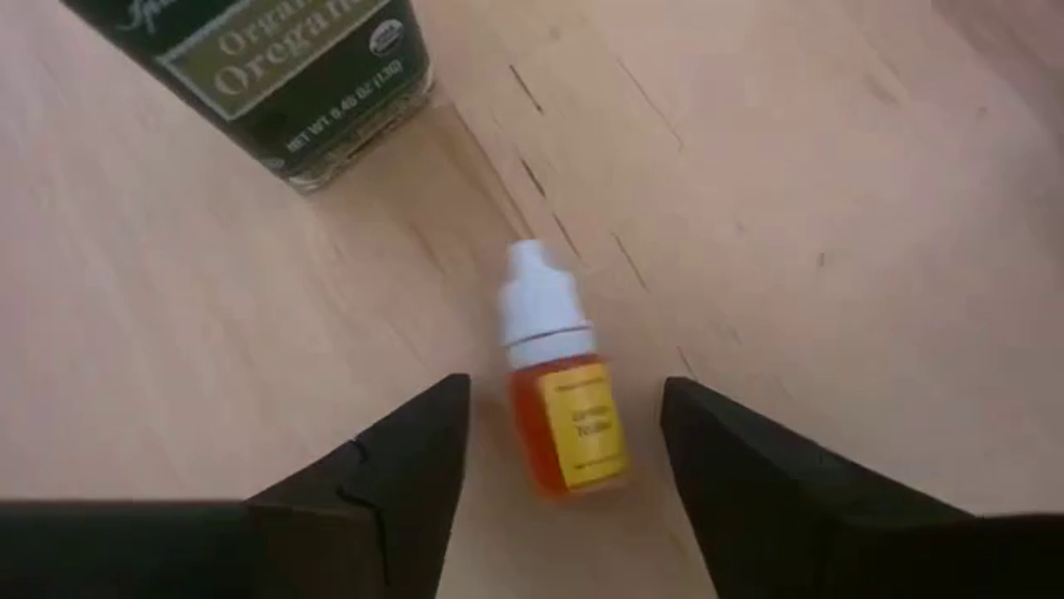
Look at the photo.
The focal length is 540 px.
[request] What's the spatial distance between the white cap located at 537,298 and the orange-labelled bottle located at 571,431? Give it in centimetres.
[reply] They're about 2.5 cm apart.
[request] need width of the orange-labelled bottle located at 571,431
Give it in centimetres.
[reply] Looks like 1.6 cm.
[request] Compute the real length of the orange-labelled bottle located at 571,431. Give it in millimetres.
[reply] That's around 50 mm.
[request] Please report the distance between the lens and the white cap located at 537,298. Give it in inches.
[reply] Its depth is about 4.0 in.
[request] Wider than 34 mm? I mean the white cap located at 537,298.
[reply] No.
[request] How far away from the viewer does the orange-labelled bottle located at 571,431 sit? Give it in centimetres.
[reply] 9.5 cm from the camera.
